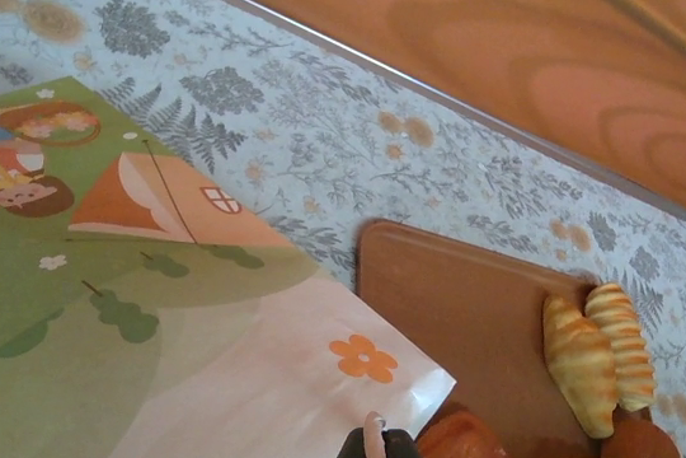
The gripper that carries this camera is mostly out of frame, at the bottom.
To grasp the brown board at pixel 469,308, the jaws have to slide right.
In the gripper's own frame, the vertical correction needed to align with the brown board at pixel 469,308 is 17.2 centimeters down.
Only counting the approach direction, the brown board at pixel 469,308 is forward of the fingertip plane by 36.2 centimeters.
